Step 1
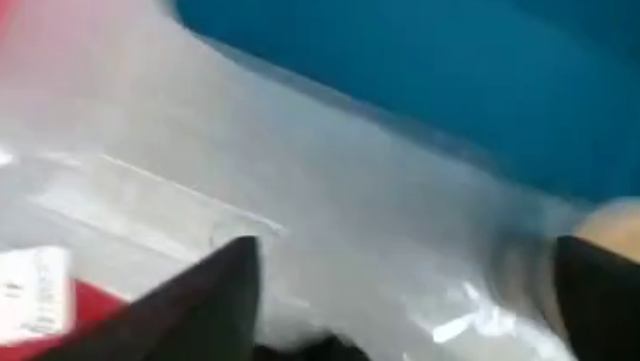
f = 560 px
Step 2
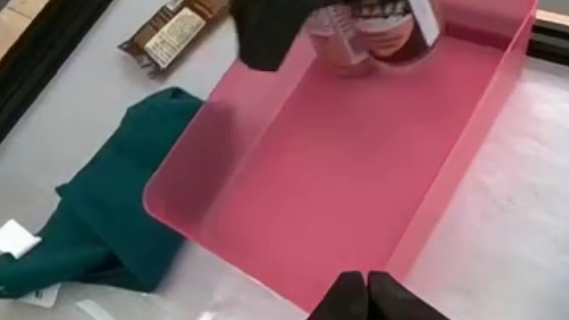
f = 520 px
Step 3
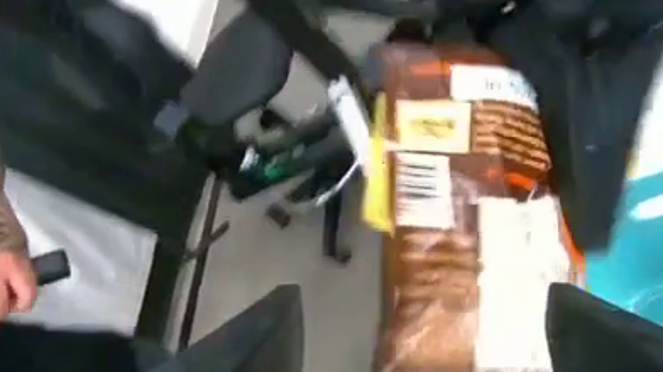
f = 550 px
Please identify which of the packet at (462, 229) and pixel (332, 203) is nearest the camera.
the packet at (462, 229)
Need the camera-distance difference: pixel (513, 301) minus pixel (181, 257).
around -226.3 centimeters
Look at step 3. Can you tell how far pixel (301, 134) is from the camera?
around 79.0 centimeters
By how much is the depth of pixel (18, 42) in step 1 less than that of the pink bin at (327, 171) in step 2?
7.8 centimeters
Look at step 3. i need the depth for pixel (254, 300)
around 203.8 centimeters
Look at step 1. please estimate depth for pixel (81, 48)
around 32.4 centimeters
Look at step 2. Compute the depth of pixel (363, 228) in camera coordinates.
around 36.9 centimeters
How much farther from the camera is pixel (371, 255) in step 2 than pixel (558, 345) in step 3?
26.1 centimeters
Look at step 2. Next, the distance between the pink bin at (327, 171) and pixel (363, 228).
around 5.9 centimeters
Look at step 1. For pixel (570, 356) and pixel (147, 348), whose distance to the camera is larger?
pixel (570, 356)
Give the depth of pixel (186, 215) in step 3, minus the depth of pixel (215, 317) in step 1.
239.7 centimeters
